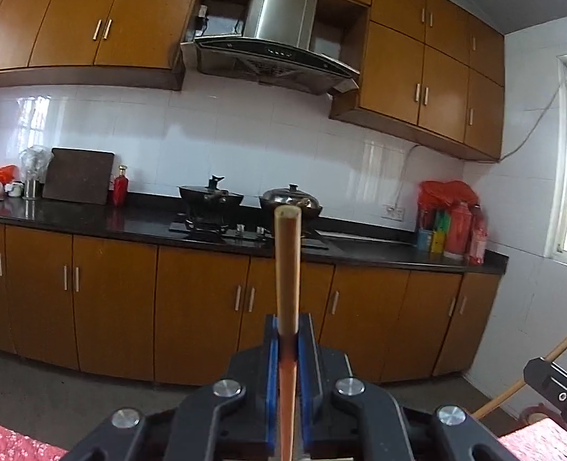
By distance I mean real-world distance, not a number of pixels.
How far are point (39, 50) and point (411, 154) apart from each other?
2.34 meters

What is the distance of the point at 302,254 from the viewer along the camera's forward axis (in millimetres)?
1380

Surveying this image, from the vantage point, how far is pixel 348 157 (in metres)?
1.98

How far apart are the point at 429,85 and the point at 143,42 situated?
1.53 m

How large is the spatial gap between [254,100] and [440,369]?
1973mm

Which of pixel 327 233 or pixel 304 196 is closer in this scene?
pixel 304 196

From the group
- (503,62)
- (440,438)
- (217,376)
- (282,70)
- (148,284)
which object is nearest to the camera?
(440,438)

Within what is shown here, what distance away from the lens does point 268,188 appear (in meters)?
1.89

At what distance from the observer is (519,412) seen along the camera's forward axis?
4.404ft

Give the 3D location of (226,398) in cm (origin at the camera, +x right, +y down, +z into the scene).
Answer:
(-1.4, 4.1, 7.2)

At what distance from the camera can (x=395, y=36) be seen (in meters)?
1.53

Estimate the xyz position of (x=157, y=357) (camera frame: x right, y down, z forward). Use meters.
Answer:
(-0.572, 0.570, 1.328)

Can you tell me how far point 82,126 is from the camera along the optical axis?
158.8cm

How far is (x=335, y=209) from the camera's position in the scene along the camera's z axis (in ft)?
6.58

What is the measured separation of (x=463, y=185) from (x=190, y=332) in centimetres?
195.8

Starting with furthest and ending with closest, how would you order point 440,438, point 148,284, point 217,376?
point 217,376
point 148,284
point 440,438

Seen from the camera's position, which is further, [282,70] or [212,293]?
[282,70]

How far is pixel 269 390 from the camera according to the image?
3.10 inches

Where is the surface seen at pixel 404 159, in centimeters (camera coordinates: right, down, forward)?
(80.9, -48.4, 206.5)

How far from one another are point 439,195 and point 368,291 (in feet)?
3.06

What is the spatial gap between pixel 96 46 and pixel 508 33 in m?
2.65

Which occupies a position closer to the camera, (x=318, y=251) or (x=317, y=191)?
(x=318, y=251)

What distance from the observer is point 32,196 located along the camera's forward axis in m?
1.48
